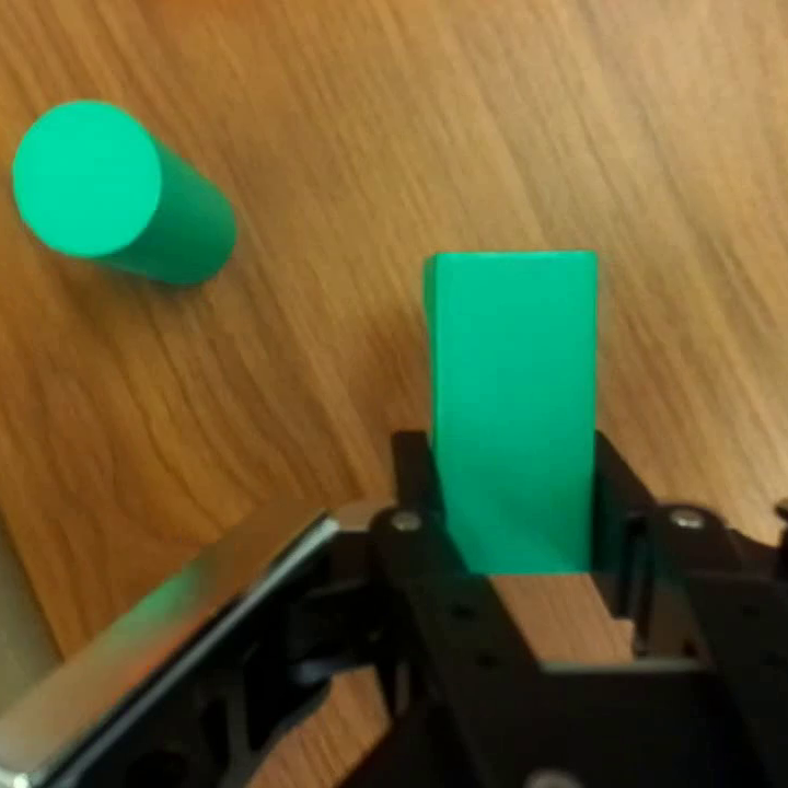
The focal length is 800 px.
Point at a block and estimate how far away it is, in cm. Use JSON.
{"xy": [516, 382], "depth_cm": 15.5}
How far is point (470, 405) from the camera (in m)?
0.15
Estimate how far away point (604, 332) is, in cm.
21.9
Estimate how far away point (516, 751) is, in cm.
7.2
